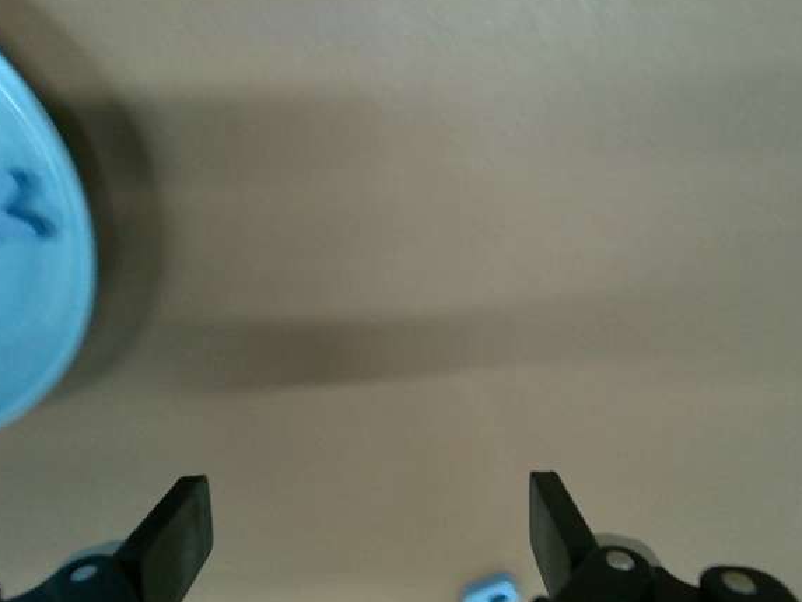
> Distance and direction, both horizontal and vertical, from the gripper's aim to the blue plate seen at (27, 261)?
Slide 14.4 centimetres to the left and 6.2 centimetres up.
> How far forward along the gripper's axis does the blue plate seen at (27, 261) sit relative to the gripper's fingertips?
Roughly 6.5 centimetres ahead of the tips.
